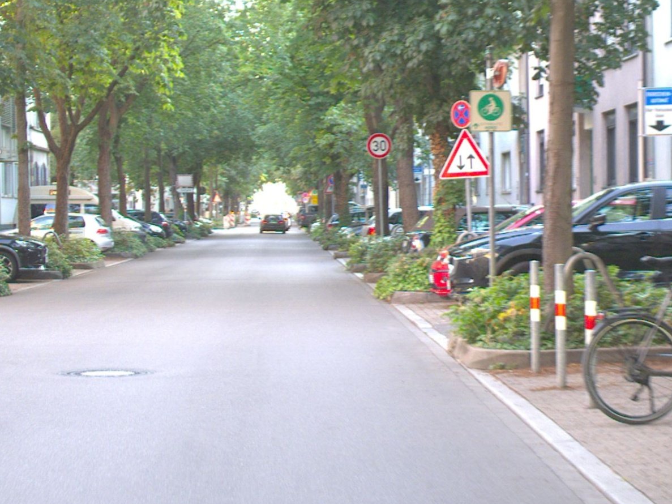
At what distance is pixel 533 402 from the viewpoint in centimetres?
1441

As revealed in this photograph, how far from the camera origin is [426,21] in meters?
30.4

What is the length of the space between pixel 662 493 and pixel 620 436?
233 cm

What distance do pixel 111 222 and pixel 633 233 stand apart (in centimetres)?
4028

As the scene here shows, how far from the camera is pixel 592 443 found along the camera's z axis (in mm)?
12010

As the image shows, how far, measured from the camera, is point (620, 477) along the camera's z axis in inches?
416

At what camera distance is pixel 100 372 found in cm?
1693

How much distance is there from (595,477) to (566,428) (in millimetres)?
2078

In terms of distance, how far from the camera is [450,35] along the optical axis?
96.6 feet

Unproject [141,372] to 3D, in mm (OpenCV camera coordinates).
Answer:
(-1677, 1028, 16775)

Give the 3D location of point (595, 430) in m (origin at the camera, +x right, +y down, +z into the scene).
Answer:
(1.69, 1.15, 12.62)

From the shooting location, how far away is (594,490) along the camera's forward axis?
10.2 m

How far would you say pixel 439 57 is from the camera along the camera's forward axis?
29.0 m

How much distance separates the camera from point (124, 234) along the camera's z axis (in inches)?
2459

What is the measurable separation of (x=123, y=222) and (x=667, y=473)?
173ft

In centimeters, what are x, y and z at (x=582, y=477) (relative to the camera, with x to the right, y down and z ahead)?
(137, 124, 1074)

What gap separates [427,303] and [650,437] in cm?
1624
